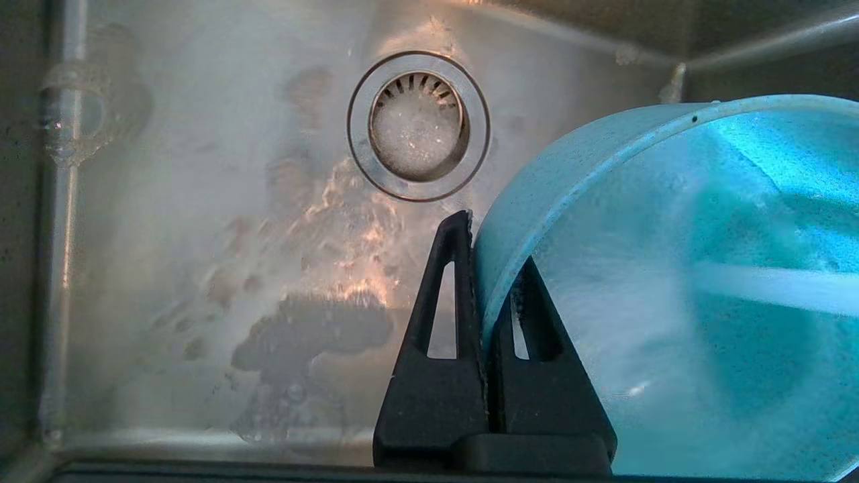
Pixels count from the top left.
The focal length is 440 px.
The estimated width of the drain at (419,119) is 11.4 centimeters.
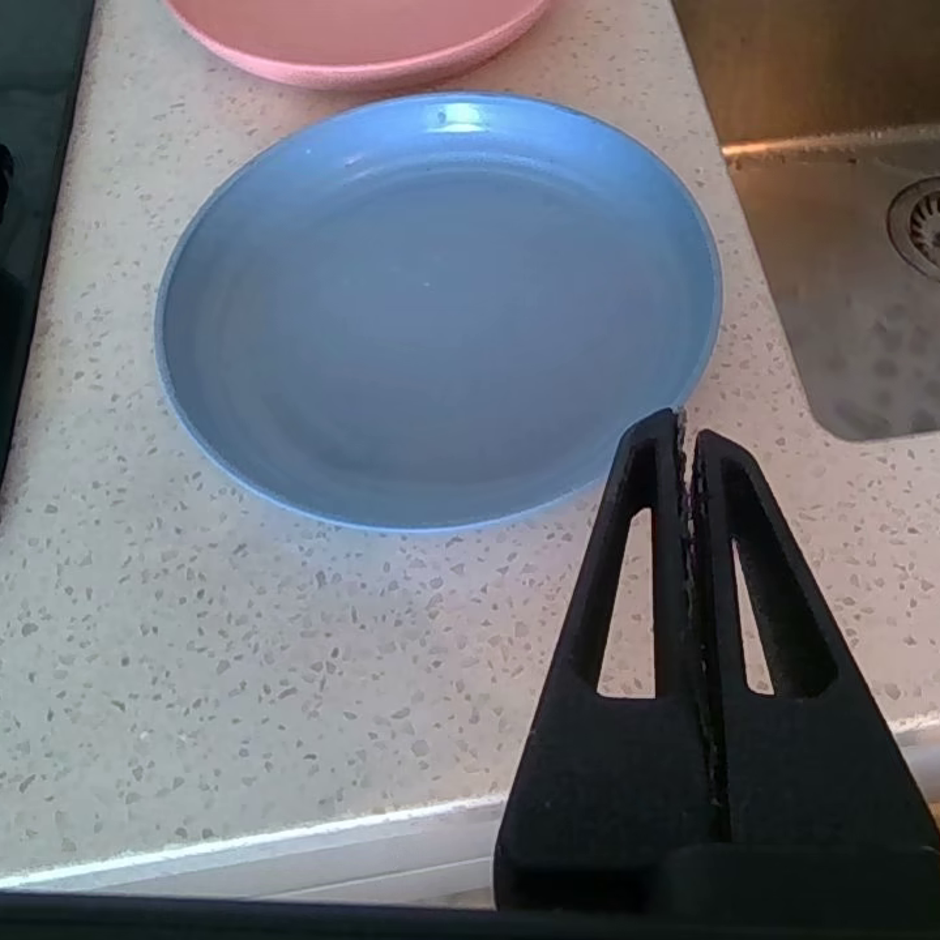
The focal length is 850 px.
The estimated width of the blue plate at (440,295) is 19.0 centimeters.
